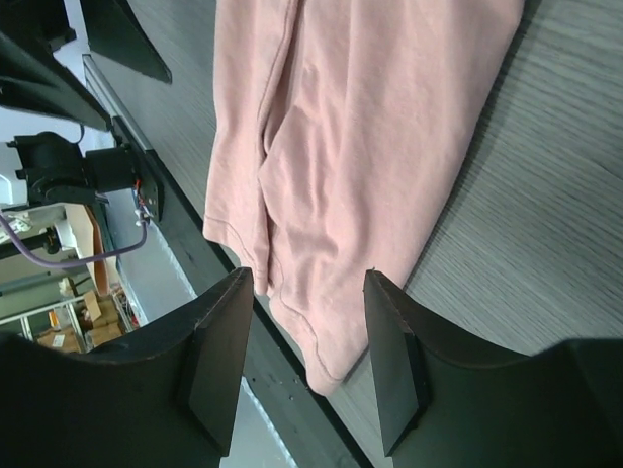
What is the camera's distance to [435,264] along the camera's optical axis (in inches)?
7.68

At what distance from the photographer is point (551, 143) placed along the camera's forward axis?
5.47 inches

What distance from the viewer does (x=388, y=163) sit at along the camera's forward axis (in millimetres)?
189

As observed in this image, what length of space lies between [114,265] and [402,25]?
3.438 ft

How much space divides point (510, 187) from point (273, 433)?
0.373 m

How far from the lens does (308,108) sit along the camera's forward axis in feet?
0.748

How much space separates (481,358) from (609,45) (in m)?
0.113

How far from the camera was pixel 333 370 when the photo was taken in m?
0.266

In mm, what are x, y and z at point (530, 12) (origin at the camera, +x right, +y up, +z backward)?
(75, 76, -133)

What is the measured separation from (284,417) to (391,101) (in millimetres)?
328

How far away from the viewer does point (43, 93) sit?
0.272 m

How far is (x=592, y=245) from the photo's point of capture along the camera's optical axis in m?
0.137

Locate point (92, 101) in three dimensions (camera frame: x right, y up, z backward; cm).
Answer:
(-15.0, 9.0, -26.9)

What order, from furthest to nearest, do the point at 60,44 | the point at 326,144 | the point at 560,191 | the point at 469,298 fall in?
the point at 60,44
the point at 326,144
the point at 469,298
the point at 560,191

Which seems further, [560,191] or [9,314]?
[9,314]

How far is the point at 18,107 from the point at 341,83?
0.760 ft

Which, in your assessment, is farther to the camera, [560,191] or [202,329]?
[560,191]

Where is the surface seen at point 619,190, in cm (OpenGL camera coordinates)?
(10.0, 1.4, -12.6)

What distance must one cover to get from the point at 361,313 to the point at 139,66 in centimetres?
26.5

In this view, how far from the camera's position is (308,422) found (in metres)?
0.353

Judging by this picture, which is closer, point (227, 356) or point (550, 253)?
point (227, 356)

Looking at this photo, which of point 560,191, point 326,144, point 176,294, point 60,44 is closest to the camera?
point 560,191

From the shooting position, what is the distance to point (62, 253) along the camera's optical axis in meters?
1.451
